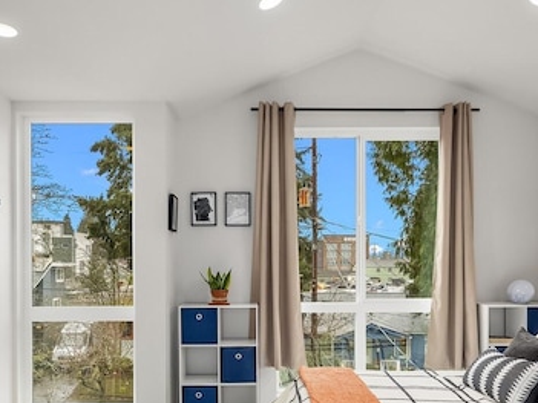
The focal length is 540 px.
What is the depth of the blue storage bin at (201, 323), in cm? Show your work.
Endpoints: (180, 326), (218, 326)
Physical span ≈ 28.5 cm
Span in the image = 218 − 180 = 38 px
Distance from the camera = focal length × physical span ÷ span in the image = 540 × 28.5 ÷ 38 = 405.0 cm
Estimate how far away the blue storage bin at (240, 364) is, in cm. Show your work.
Endpoints: (238, 346), (238, 383)
Physical span ≈ 28.1 cm
Span in the image = 383 − 346 = 37 px
Distance from the camera = focal length × physical span ÷ span in the image = 540 × 28.1 ÷ 37 = 410.1 cm
